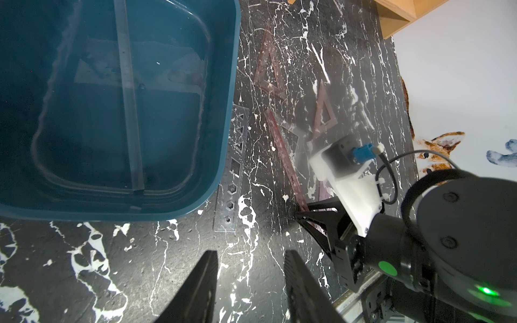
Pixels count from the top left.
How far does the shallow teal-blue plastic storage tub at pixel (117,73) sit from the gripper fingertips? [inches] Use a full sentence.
The distance separating the shallow teal-blue plastic storage tub at pixel (117,73) from the fingertips is 8.5 inches.
